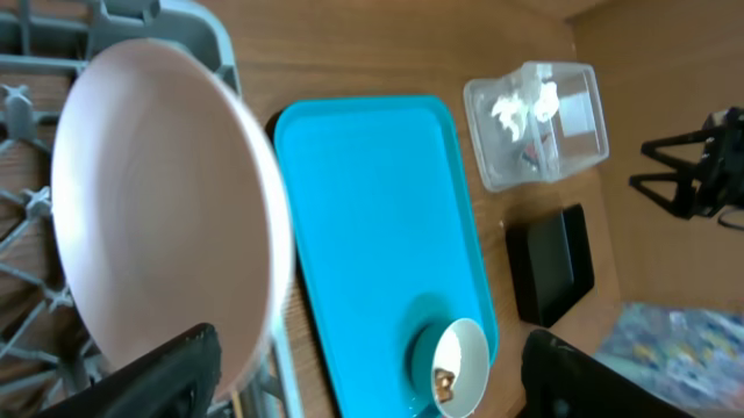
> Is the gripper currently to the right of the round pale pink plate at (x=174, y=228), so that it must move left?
yes
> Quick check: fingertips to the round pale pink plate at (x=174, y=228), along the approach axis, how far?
10.8 cm
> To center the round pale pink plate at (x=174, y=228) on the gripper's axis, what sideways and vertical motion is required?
left: 10.7 cm; down: 2.7 cm
